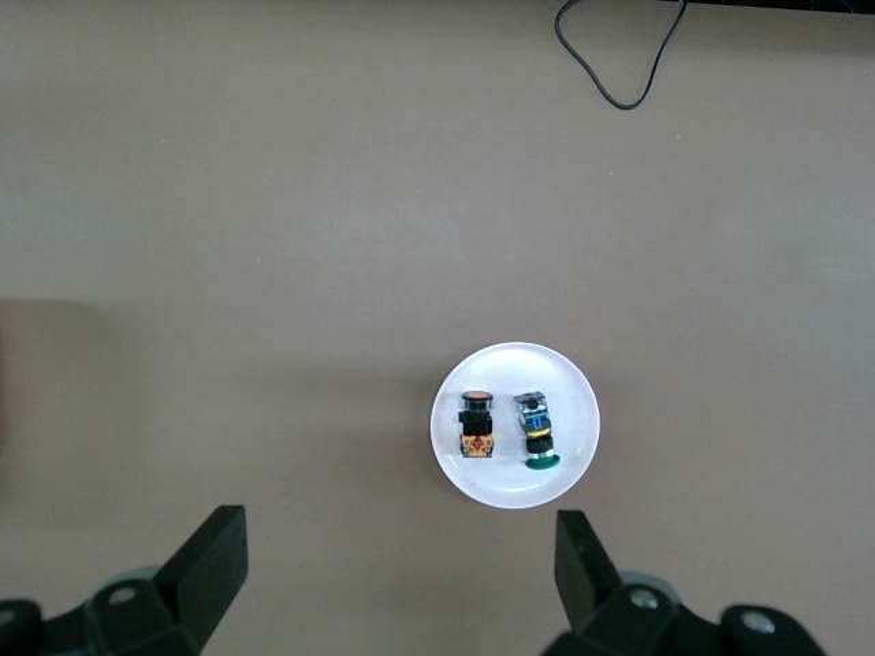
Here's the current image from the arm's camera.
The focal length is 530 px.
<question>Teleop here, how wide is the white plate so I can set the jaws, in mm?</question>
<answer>185 mm</answer>
